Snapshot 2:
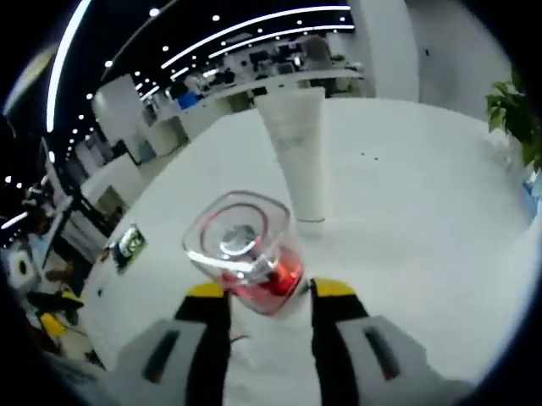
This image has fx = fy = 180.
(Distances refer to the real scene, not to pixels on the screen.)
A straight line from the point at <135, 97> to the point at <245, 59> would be 3.4 meters long.
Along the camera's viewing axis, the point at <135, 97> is 2.9 meters out.
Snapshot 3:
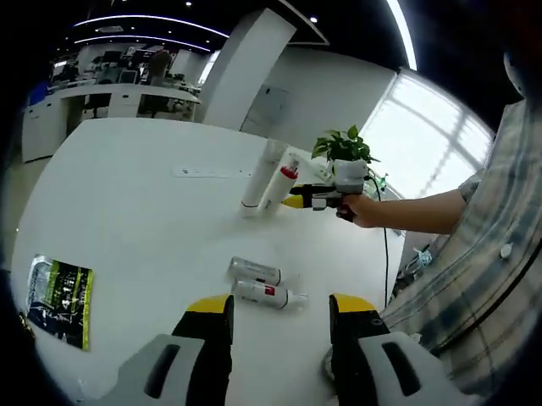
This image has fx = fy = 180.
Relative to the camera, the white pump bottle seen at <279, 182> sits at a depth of 0.4 meters.
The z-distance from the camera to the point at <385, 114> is 1.9 meters.
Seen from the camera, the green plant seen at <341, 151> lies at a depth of 0.9 meters.
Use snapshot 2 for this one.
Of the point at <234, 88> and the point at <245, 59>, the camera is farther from the point at <245, 59>.
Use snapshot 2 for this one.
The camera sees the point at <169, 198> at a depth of 0.4 meters.
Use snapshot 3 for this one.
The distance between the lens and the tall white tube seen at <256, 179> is 0.4 meters.
